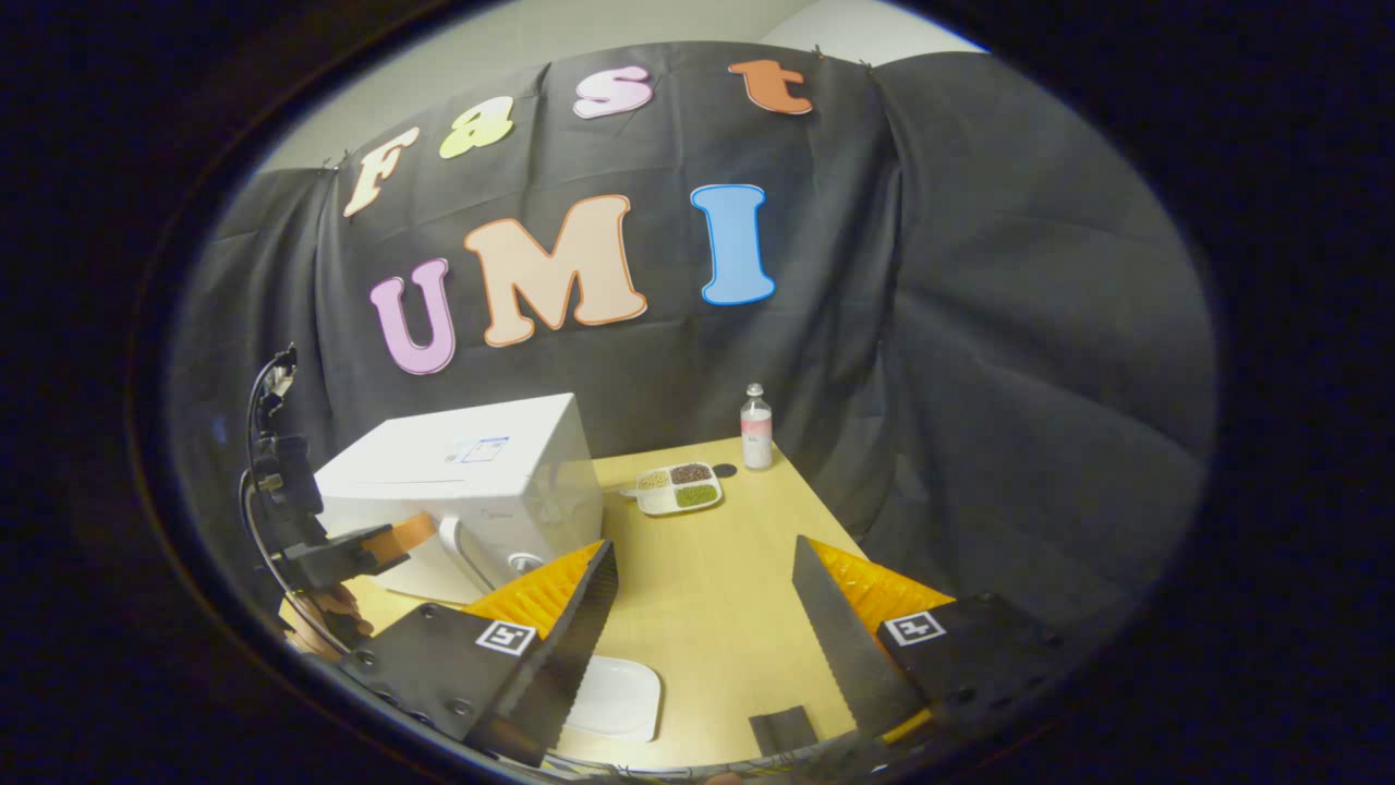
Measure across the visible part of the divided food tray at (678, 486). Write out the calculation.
True size ≈ 17.4 cm
Opposite edges: (629, 496), (720, 482)
Apparent size = √((720 - 629)² + (496 - 482)²) = 92 px
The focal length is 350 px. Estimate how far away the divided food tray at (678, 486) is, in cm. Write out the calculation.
Distance = focal length · true size / apparent size = 350 · 17.4 / 92 = 66.2 cm
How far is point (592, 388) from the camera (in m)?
0.737
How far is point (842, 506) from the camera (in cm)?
92.3
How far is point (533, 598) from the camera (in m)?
0.091
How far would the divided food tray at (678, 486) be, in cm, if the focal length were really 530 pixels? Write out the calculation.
Distance = focal length · true size / apparent size = 530 · 17.4 / 92 = 100.2 cm
